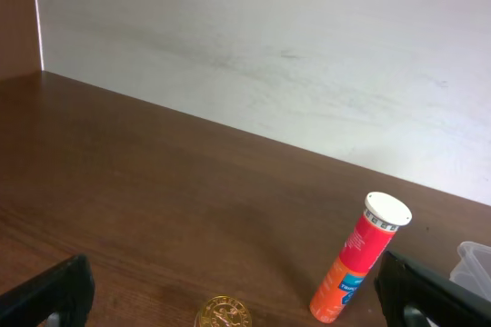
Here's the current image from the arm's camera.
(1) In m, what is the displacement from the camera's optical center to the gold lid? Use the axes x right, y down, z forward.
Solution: (-0.013, 0.132, 0.261)
